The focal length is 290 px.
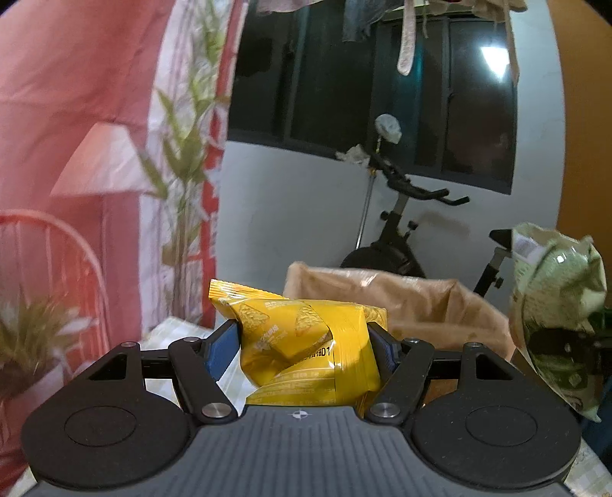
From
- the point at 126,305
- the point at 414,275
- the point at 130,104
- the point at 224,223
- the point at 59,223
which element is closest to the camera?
the point at 59,223

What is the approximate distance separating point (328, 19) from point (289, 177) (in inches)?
48.50

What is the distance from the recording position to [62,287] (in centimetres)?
32.8

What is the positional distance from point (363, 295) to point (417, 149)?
1.65 metres

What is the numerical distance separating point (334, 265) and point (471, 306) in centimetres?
140.3

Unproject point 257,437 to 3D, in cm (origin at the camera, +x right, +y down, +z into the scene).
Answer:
(-0.9, 3.7, 5.1)

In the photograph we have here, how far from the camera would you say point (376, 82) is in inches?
69.31

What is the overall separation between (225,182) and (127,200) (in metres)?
0.74

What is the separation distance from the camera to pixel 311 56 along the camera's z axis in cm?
144.7

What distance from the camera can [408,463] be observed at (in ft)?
0.14

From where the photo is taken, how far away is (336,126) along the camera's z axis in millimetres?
1707

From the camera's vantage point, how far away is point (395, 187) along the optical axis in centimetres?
124.1

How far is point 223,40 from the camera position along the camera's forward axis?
0.64m

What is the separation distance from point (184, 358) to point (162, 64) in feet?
2.02

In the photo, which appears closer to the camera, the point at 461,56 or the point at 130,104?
the point at 130,104

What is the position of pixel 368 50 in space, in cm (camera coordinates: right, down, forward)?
(50.5, -156.4, 168.3)

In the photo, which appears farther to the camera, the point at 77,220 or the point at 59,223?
the point at 77,220

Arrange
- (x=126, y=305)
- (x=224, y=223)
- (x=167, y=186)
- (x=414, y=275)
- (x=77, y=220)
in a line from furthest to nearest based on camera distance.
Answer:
1. (x=414, y=275)
2. (x=224, y=223)
3. (x=167, y=186)
4. (x=126, y=305)
5. (x=77, y=220)

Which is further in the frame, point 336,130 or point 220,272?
point 336,130

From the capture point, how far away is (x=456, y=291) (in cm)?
44.2

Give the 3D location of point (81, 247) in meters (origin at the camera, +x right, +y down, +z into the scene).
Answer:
(-0.357, -0.020, 0.364)

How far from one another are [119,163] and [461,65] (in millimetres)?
1975

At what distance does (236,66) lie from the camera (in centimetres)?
119.7
